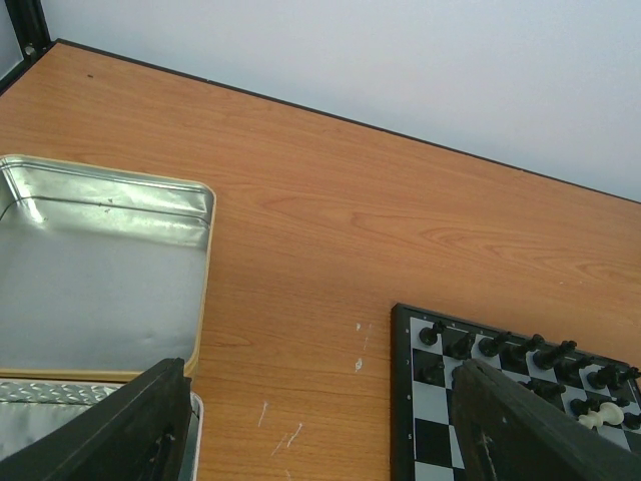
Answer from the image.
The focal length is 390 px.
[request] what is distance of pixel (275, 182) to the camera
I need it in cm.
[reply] 47.5 centimetres
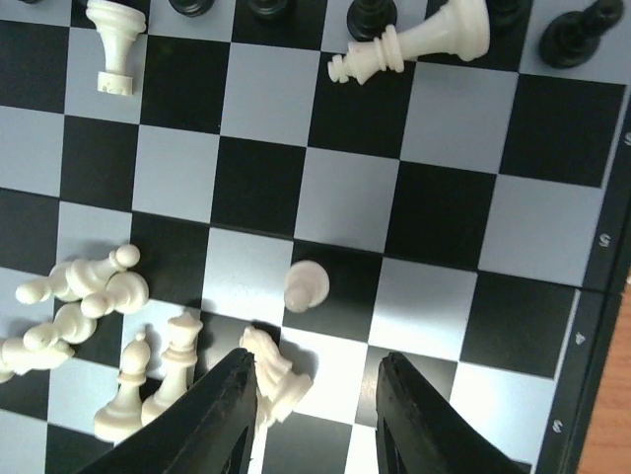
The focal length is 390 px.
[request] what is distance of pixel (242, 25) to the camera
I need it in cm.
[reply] 13.1 centimetres
